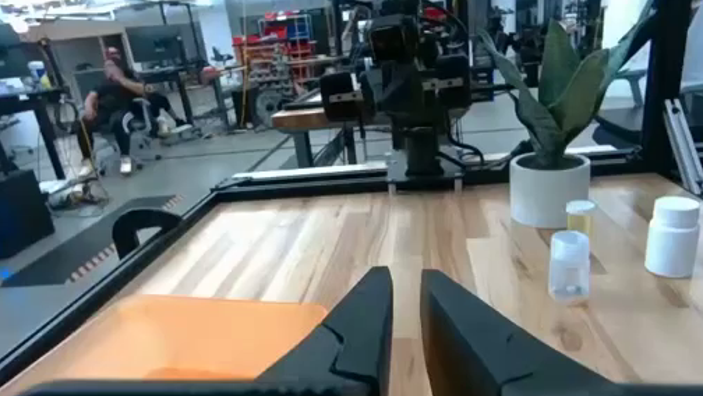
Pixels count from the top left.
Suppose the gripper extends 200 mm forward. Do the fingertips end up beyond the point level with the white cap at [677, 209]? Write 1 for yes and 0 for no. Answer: 0
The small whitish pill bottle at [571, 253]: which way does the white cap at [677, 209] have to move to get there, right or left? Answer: left
